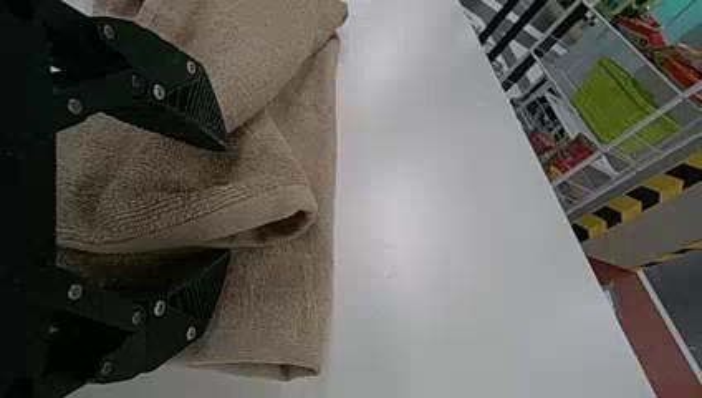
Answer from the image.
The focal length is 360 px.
Prompt: What's the depth to the spot at pixel [565, 125], in millimeters?
Response: 1863 mm.

Prompt: Say the depth of the spot at pixel [439, 25]. Give it in millimeters.
Response: 670 mm.

Prompt: Estimate the extra distance from the camera to the spot at pixel [563, 203] compared with the spot at pixel [191, 125]. Give it in millimeters.
Response: 1421 mm.

Prompt: depth from camera for the spot at pixel [502, 241]
Give it in millimeters.
Response: 359 mm.

Prompt: Does the spot at pixel [153, 224] or the spot at pixel [563, 284] sit farther from the camera?
Response: The spot at pixel [563, 284].

